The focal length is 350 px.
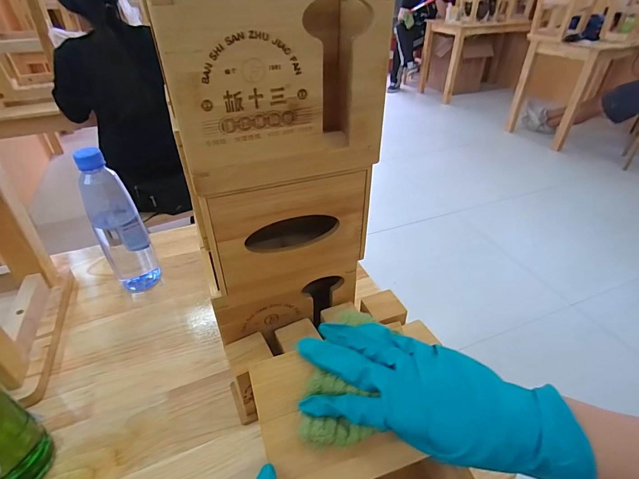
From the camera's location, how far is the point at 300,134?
28.7cm

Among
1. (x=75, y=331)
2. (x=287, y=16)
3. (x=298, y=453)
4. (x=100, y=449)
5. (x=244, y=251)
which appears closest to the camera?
(x=287, y=16)

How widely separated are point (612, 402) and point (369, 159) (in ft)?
5.05

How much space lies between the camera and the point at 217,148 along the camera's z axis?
268 millimetres

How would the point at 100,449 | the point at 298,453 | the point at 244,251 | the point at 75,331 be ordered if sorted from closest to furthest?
the point at 298,453 < the point at 244,251 < the point at 100,449 < the point at 75,331

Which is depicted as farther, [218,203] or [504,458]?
[218,203]

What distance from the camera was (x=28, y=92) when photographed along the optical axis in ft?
4.46

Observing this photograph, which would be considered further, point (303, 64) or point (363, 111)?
point (363, 111)

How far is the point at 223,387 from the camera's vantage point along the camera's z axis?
1.417ft

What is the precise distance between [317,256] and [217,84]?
0.627 ft

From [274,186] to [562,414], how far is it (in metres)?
0.27

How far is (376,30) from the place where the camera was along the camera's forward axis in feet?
0.86

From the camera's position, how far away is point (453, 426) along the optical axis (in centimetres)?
25.3

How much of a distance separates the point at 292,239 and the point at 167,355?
9.19 inches

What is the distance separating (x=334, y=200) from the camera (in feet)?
1.12

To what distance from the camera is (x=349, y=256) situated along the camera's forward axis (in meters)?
0.39

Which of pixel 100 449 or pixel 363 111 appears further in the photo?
pixel 100 449

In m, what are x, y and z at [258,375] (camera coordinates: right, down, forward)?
(-0.052, 0.117, 0.302)

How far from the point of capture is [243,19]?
0.23 m

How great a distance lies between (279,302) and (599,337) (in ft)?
4.88

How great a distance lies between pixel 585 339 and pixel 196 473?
1545mm

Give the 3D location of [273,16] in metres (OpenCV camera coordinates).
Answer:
(-0.030, -0.148, 0.234)

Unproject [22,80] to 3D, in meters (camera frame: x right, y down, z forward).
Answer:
(-1.280, -0.687, 1.520)
